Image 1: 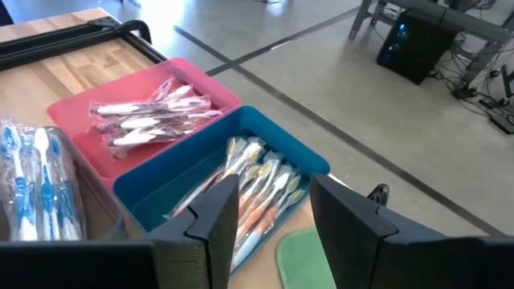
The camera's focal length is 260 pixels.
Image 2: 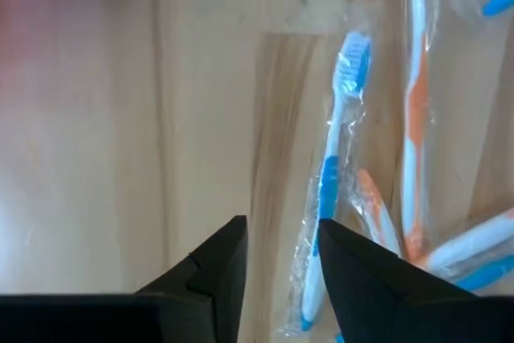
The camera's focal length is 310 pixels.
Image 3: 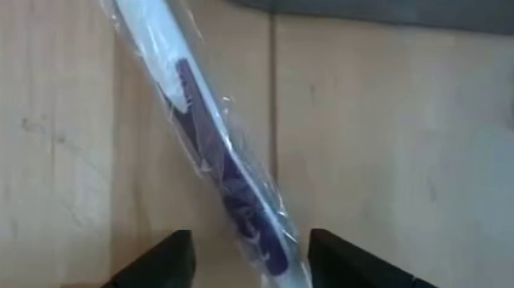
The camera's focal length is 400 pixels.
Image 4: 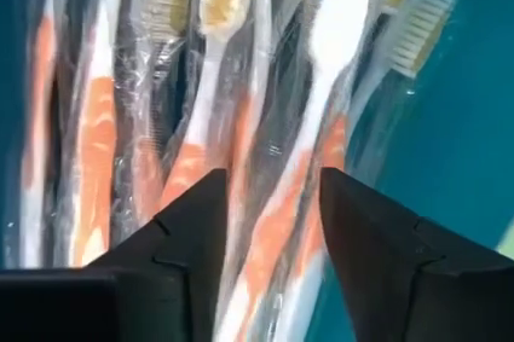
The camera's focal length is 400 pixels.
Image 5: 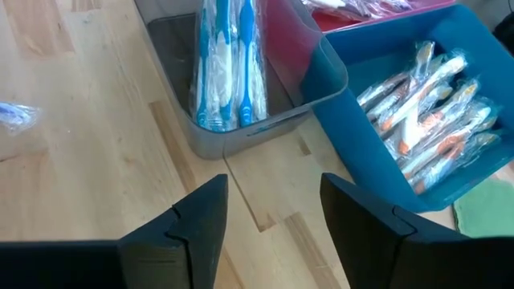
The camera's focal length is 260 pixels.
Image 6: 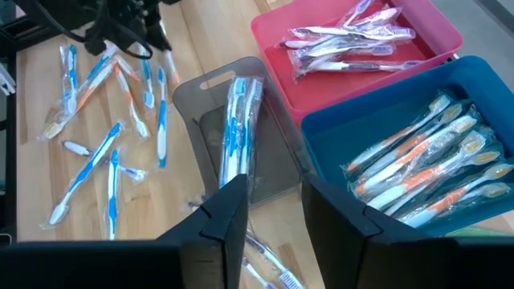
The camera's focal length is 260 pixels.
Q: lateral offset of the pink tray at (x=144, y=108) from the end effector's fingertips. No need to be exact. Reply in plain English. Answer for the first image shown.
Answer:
Just about 200 mm left.
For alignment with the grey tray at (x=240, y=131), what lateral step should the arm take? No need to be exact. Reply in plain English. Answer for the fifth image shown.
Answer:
It's 22 mm left.
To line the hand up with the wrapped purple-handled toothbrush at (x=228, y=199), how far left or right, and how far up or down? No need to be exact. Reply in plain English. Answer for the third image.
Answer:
9 mm left and 21 mm up, roughly.
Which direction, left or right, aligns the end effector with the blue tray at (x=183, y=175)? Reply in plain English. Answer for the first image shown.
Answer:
Easy: left.
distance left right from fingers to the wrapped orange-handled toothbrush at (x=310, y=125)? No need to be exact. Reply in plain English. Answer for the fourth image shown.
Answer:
My estimate is 9 mm right.
